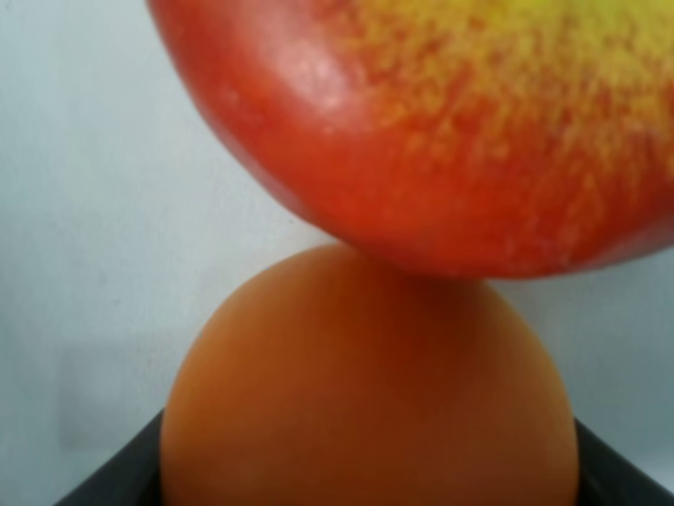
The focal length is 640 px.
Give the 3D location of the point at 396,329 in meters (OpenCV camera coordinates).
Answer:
(0.008, 0.011, 0.091)

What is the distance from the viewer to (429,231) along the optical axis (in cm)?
6.0

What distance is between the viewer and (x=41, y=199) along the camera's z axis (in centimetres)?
12.8

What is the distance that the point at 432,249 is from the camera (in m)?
0.06

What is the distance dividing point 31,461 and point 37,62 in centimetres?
8.1

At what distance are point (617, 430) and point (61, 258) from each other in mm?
120

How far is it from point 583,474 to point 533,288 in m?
0.05

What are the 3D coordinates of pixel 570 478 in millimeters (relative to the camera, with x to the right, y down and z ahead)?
(32, 31, 90)

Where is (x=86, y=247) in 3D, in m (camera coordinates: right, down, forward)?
(-0.051, -0.001, 0.129)

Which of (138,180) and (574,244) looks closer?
(574,244)

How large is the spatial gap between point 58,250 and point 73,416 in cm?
3.5

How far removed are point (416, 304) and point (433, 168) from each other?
41 millimetres

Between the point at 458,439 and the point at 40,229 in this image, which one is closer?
the point at 458,439

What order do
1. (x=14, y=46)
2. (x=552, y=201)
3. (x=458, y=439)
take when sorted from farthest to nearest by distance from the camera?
(x=14, y=46) > (x=458, y=439) > (x=552, y=201)

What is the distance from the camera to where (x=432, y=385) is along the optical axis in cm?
8.7

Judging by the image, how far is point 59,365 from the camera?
0.13 metres

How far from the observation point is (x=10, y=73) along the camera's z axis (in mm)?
124

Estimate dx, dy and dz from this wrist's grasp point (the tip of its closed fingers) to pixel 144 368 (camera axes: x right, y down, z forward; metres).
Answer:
(-0.042, -0.007, 0.011)

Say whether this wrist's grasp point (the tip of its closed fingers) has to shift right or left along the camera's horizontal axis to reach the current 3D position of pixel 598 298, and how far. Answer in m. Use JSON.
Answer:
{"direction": "right", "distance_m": 0.051}

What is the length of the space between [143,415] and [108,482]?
0.147 ft

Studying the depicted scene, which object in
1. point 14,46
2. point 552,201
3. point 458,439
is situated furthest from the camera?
point 14,46

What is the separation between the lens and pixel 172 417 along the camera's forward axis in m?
0.10

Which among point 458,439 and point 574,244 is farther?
point 458,439

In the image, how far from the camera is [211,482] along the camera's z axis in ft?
0.28

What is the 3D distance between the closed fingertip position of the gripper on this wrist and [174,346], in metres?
0.04

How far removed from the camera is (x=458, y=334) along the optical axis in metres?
0.09
